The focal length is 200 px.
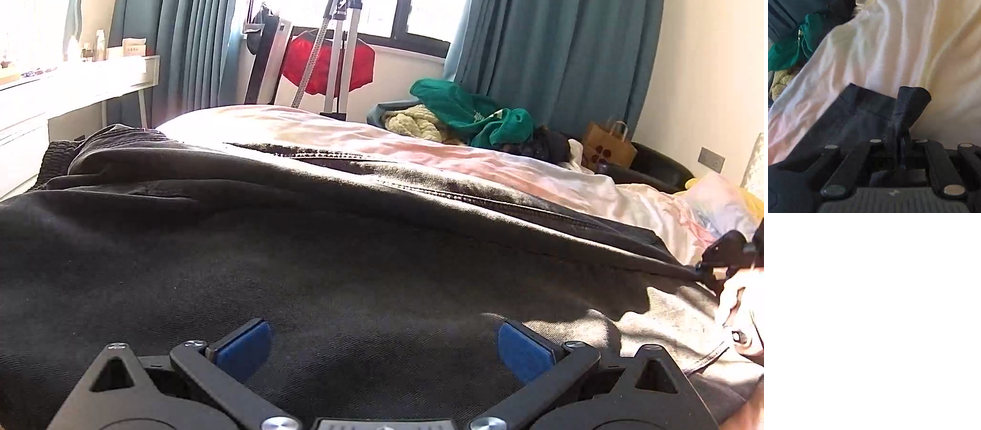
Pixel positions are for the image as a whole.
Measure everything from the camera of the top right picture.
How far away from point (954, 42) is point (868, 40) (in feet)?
0.603

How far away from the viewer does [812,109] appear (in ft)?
1.143

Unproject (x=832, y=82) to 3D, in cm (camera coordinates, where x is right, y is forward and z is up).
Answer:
(-7.5, 35.3, 4.2)

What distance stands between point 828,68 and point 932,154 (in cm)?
34.0

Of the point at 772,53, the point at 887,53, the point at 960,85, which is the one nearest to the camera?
the point at 960,85

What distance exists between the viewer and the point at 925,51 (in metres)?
0.228

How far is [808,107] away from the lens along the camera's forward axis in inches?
14.27

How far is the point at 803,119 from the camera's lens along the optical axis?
13.75 inches

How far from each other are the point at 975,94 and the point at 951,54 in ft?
0.208

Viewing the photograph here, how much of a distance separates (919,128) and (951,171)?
0.113 metres

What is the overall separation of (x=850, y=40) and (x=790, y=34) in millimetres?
1143

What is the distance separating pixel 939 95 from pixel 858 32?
275mm

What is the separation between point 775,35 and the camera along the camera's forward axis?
51.30 inches

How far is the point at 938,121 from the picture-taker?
17.1cm

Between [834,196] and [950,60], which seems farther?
[950,60]

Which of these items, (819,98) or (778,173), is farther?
(819,98)

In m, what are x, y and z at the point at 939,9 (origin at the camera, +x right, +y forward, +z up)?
(0.091, 0.257, 0.138)

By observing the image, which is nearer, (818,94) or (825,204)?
(825,204)

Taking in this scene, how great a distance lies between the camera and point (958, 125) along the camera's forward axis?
0.511ft

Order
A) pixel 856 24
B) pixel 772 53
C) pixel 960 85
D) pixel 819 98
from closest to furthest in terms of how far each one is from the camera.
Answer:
1. pixel 960 85
2. pixel 819 98
3. pixel 856 24
4. pixel 772 53

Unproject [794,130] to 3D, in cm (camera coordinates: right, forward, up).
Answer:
(-14.4, 34.6, -4.5)

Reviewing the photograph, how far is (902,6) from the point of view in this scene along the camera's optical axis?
1.146 ft

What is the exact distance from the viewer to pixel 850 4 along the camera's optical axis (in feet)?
3.576
